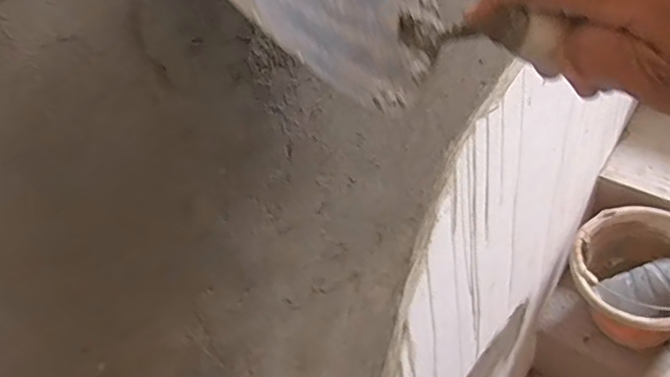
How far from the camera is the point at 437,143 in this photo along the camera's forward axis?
0.418 metres

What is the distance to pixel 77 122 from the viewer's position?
197mm

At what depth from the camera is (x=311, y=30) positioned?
21.1cm

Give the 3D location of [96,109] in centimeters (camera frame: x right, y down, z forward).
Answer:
(-8.0, -2.8, 20.0)

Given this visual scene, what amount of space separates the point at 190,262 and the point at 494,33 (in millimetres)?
174

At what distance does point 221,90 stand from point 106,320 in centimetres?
10.3

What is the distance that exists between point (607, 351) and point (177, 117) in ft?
3.340

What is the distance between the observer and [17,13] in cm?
17.0

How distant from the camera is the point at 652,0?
8.43 inches

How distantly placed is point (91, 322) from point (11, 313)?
3.4cm

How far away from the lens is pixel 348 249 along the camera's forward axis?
0.370 meters

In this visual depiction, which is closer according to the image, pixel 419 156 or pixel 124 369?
pixel 124 369

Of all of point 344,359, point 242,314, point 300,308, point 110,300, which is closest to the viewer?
point 110,300

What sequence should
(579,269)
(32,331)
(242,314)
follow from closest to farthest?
1. (32,331)
2. (242,314)
3. (579,269)

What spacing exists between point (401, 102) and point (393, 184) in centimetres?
14.5

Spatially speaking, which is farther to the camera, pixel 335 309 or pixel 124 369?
pixel 335 309

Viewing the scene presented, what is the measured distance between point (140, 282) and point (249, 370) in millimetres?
114

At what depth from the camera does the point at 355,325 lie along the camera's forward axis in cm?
42.7

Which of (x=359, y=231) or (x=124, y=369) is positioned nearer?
(x=124, y=369)

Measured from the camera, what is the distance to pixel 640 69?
22.6cm

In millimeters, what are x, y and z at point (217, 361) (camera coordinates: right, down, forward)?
(-60, 90, 309)

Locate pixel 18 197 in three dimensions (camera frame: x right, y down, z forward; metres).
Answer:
(-0.100, 0.002, 0.193)

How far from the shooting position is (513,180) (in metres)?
0.601
